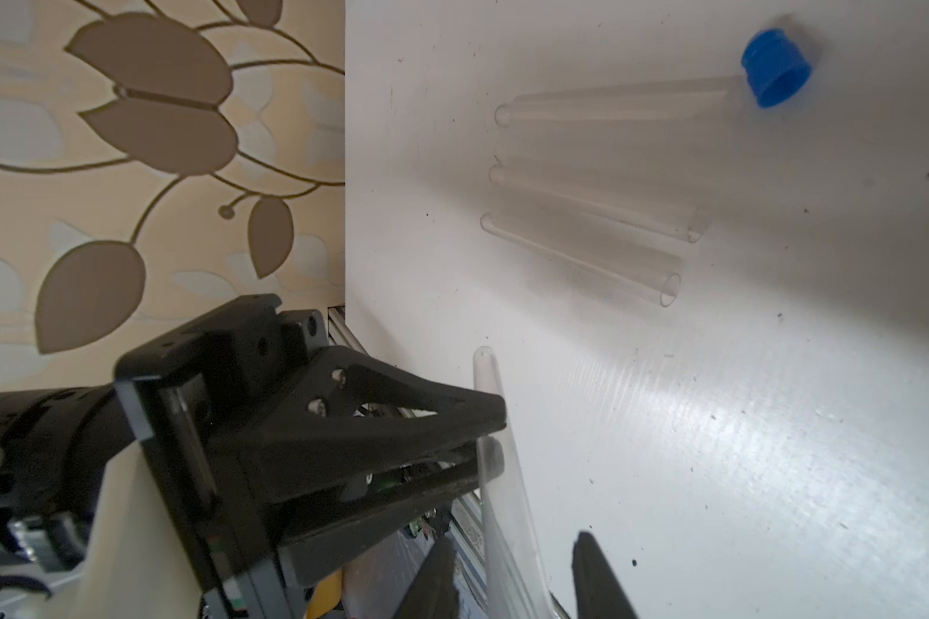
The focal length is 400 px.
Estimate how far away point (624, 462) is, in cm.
21.2
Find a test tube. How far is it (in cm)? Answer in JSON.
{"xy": [642, 269], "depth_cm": 19.0}
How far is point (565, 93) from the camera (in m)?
0.21
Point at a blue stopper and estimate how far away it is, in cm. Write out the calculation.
Pixel: (776, 65)
Edge pixels: (753, 38), (791, 95)
Apparent size = sqrt((791 - 753)^2 + (95 - 38)^2) = 69 px
Real size ≈ 2.3 cm
Depth = focal length * real size / apparent size = 400 * 2.3 / 69 = 13.3 cm
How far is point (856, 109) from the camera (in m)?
0.13
